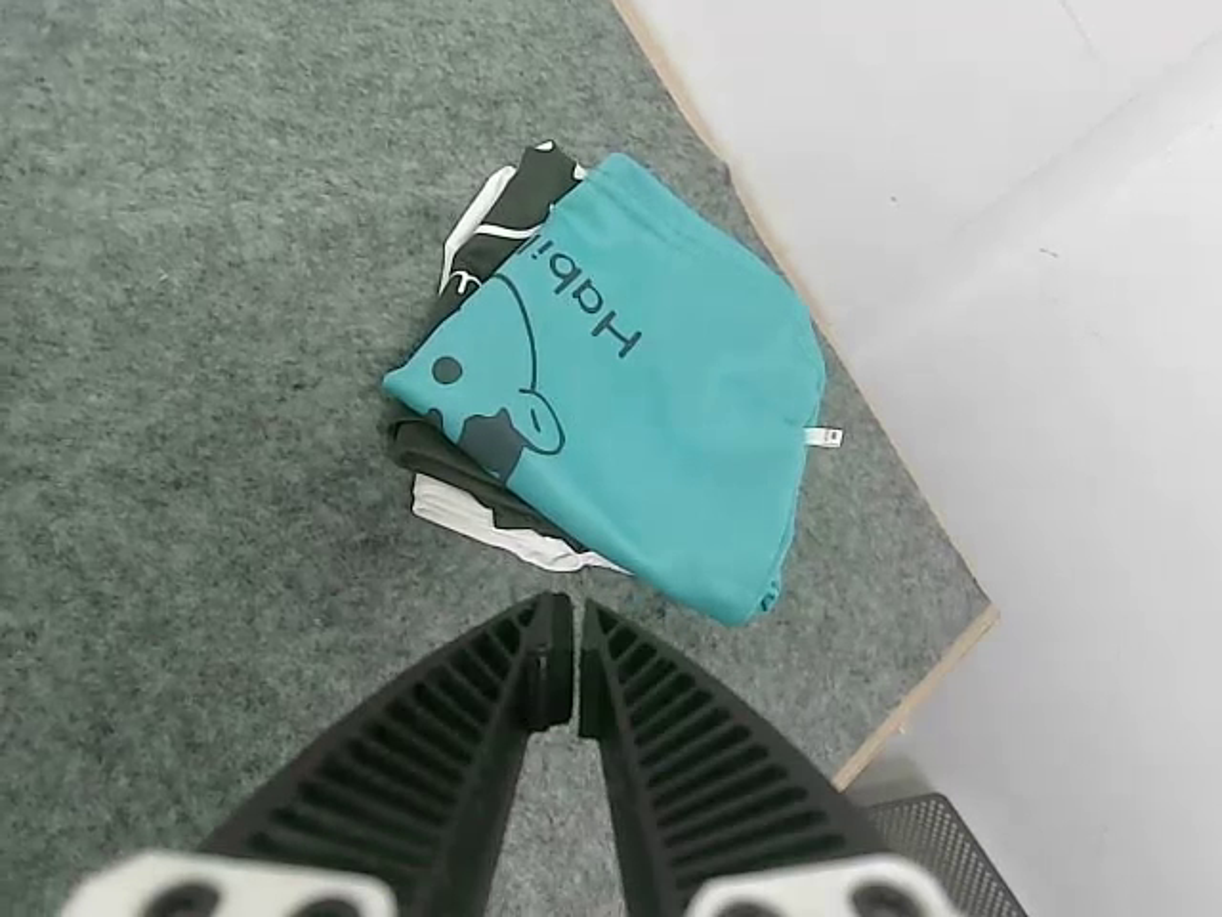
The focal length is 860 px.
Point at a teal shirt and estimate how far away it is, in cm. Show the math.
Pixel: (632, 381)
Opposite edges: (502, 268), (795, 502)
Size in pixels = √((795 − 502)² + (502 − 268)²) = 375 px
True size ≈ 13.9 cm
Depth = focal length × true size ÷ size in pixels = 860 × 13.9 ÷ 375 = 31.9 cm
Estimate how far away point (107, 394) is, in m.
0.27
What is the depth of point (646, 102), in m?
0.49
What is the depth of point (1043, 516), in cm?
49.3
